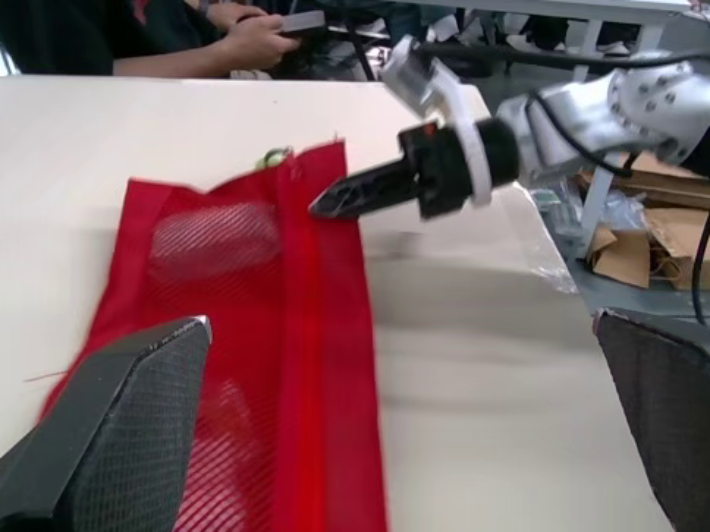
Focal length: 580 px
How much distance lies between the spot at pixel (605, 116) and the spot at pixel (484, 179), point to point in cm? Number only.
8.5
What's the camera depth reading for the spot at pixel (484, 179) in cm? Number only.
35.1
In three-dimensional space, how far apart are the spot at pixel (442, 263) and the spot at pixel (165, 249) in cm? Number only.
18.9
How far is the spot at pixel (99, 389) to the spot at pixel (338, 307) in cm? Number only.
27.4
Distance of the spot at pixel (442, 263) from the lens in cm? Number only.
41.2
